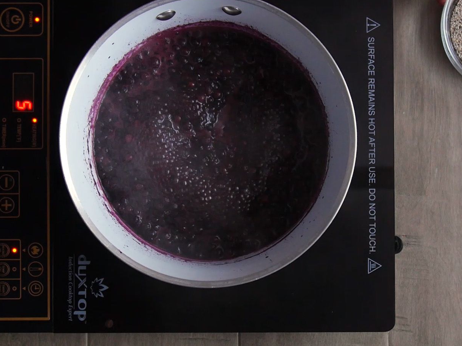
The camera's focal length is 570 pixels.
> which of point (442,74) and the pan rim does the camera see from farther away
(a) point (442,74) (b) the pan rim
(a) point (442,74)
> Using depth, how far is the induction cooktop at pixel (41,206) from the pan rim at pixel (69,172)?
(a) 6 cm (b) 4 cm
(a) 6 cm
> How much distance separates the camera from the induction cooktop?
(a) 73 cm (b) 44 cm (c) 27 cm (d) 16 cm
(b) 44 cm
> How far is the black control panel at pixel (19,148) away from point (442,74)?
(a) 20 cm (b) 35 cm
(b) 35 cm
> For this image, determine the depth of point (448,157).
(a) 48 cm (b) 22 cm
(a) 48 cm
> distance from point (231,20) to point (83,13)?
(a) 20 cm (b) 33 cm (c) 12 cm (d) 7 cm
(c) 12 cm
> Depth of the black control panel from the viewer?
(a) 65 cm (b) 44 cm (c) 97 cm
(b) 44 cm
